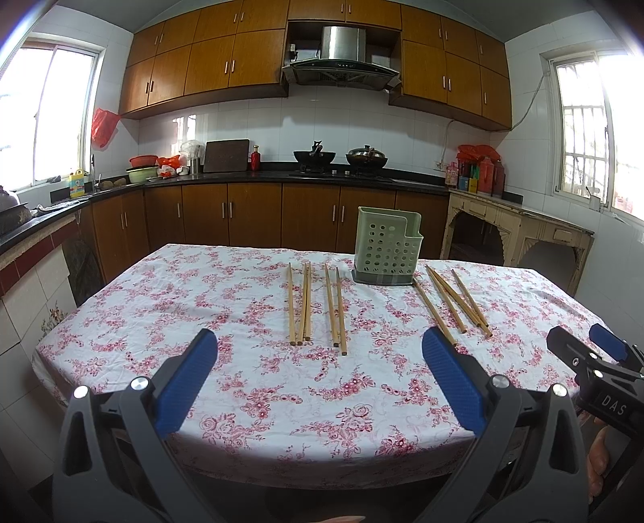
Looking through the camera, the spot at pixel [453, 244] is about 148.2cm away.
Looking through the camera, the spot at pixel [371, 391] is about 24.6cm away.
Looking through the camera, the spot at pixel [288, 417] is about 20.9cm away.
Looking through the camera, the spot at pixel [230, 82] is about 142.6cm away.
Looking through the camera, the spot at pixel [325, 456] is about 17.2cm away.
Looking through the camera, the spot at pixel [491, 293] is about 47.5cm away.
